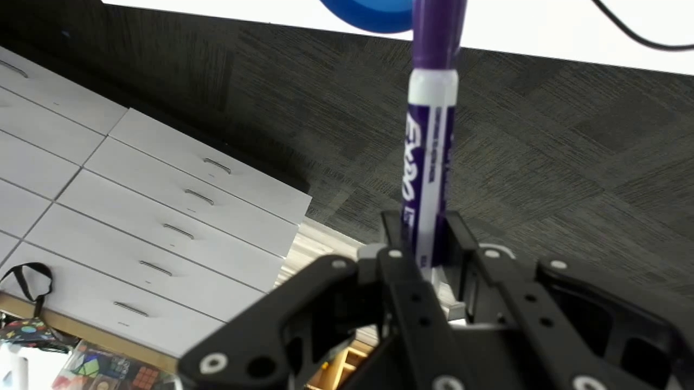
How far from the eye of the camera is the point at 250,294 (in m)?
1.42

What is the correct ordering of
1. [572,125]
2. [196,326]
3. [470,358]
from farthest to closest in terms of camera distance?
[196,326], [572,125], [470,358]

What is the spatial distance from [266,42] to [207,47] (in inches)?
8.93

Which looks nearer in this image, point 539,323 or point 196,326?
point 539,323

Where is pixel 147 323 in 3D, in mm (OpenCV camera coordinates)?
(-641, 407, 1260)

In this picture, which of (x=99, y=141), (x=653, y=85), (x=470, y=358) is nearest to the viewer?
(x=470, y=358)

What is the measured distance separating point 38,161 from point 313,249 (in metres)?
1.40

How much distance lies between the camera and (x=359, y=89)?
118.5 centimetres

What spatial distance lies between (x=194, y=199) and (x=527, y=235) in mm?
1262

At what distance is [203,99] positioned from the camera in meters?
1.48

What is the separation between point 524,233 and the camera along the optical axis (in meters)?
1.52

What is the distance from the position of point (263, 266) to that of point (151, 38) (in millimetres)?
860

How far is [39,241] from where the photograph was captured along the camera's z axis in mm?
1242

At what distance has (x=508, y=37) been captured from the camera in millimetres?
271

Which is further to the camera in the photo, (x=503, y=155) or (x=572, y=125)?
(x=503, y=155)

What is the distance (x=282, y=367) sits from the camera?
0.08m

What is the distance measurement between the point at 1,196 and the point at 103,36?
2.012 ft

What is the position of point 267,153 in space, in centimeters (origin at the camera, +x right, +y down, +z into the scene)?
(-33.5, -17.4, 162.4)

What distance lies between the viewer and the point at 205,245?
1.41 meters

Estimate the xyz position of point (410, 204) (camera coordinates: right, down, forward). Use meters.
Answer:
(0.023, 0.003, 0.148)

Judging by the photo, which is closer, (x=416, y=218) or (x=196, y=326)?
(x=416, y=218)

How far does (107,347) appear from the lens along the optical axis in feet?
3.96

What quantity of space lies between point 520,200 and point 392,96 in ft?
1.93
